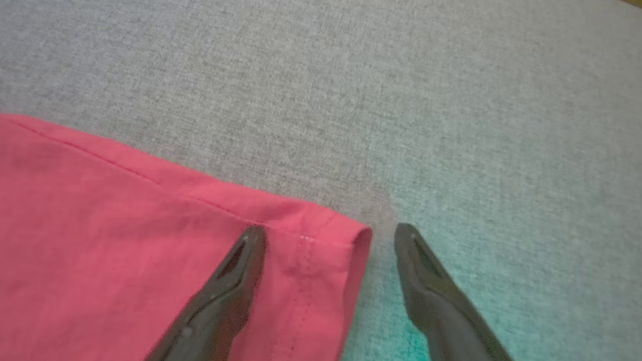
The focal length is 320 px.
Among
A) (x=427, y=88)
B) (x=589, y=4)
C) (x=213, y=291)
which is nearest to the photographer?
(x=213, y=291)

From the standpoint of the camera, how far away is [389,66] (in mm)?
139

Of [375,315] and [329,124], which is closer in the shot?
[375,315]

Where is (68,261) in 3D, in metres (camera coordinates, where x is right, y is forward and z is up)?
(-0.073, 0.091, -0.023)

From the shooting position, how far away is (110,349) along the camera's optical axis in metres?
0.083

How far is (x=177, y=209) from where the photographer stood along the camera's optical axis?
0.328 feet

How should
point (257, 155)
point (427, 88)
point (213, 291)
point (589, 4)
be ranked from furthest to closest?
point (589, 4) → point (427, 88) → point (257, 155) → point (213, 291)

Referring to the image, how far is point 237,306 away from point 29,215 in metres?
0.071

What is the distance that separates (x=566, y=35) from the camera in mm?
171

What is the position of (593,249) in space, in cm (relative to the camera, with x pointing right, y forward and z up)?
(10.1, 11.4, -2.5)

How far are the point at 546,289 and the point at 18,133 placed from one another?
0.598ft

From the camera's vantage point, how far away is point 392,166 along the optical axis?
0.118 metres

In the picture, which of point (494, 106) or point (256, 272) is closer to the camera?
point (256, 272)

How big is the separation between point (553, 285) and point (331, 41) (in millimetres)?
126

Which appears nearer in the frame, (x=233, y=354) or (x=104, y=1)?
(x=233, y=354)

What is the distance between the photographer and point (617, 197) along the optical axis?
126 mm

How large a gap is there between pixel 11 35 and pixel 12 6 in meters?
0.017

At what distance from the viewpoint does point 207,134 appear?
4.50 inches

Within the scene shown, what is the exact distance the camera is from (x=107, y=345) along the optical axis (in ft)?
0.273

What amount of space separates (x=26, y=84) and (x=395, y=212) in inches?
5.44

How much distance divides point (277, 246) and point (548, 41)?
6.68 inches

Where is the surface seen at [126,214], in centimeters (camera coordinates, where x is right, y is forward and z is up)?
(-5.9, 9.8, -1.1)

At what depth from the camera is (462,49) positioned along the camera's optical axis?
0.495ft
